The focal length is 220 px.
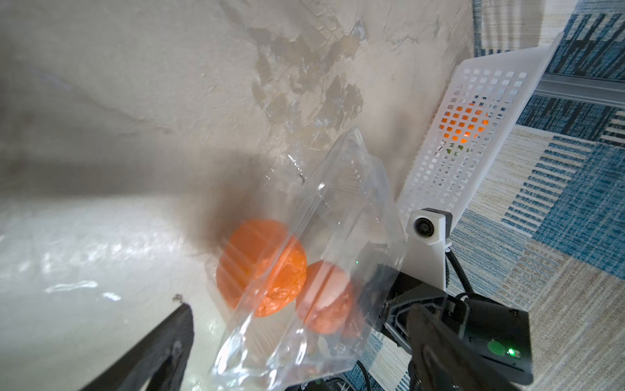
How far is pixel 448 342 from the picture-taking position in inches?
2.97

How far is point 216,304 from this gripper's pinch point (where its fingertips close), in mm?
117

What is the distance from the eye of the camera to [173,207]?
0.119 metres

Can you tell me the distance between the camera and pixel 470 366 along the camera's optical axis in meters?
0.066

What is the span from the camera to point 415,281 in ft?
0.820

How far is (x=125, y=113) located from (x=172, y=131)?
0.019 metres

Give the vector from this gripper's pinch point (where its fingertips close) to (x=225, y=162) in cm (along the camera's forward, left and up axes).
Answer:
(3.5, 4.6, 6.6)

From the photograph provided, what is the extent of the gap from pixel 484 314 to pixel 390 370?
0.677 m

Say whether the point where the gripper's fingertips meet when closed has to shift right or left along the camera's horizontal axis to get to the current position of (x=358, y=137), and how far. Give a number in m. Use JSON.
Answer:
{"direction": "right", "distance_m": 0.058}

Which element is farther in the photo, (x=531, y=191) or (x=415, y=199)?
(x=531, y=191)

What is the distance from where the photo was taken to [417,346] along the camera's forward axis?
9.5cm

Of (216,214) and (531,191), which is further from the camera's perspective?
(531,191)

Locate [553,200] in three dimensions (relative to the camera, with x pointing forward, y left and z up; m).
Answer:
(0.480, -0.553, -0.022)

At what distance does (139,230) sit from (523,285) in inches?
29.28

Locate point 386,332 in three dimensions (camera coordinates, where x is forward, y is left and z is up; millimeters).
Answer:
(232, -89, -142)

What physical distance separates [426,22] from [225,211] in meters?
0.274

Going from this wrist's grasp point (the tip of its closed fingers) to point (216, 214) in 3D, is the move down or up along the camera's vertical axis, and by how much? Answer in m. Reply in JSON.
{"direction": "up", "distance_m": 0.036}

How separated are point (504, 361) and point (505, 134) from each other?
269 millimetres

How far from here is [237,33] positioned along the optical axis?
0.106m

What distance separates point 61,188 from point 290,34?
0.127 metres

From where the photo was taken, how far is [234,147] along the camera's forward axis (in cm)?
13.0

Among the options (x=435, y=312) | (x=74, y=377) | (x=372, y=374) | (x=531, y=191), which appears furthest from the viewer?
(x=372, y=374)

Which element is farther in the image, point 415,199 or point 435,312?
point 415,199

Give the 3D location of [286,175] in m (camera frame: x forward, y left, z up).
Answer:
(0.174, 0.013, 0.011)

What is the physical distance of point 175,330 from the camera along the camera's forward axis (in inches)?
3.00

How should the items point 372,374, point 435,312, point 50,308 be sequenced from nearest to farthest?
point 50,308 < point 435,312 < point 372,374

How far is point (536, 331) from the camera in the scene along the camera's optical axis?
0.495m
